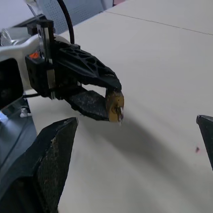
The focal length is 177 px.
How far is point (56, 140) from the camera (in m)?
0.071
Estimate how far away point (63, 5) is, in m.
0.189
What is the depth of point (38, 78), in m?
0.160
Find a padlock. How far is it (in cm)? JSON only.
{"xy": [114, 106], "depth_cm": 13.4}
